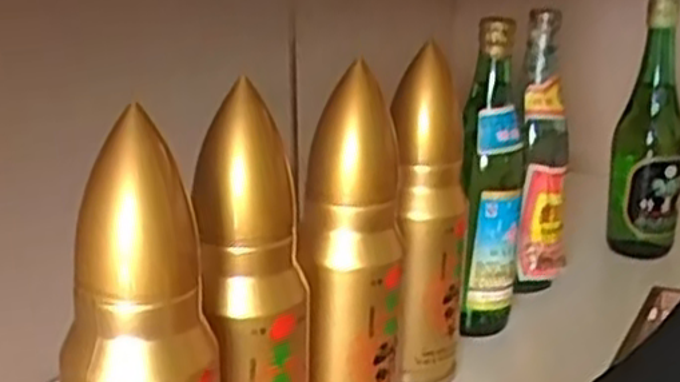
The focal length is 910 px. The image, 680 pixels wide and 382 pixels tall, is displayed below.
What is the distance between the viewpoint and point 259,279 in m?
0.461

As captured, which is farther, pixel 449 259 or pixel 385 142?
pixel 449 259

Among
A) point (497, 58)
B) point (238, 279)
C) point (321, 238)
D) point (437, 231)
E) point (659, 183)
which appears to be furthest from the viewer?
point (659, 183)

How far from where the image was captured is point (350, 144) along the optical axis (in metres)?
0.536

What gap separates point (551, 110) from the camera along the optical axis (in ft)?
2.667

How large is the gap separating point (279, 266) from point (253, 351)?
0.046m

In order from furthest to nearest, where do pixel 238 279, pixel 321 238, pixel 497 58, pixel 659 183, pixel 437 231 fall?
pixel 659 183
pixel 497 58
pixel 437 231
pixel 321 238
pixel 238 279

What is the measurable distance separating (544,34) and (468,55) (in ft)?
1.612

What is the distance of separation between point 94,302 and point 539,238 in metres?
0.525

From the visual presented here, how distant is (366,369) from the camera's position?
1.808 ft

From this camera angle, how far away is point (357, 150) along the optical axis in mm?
541

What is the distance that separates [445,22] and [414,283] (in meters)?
0.655

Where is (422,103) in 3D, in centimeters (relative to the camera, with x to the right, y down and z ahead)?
(5.6, -5.9, 61.9)

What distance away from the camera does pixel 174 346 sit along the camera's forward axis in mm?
392

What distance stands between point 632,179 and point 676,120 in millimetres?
70

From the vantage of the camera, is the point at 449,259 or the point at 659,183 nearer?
the point at 449,259

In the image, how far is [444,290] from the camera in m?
0.642

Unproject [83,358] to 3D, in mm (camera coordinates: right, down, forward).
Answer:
(-112, 73, 395)

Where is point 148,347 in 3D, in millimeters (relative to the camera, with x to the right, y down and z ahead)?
(-81, 67, 385)

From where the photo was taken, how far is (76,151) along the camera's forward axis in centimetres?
88.2

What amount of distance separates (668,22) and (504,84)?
260mm

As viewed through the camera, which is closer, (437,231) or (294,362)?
(294,362)

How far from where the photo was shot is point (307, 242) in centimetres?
53.4
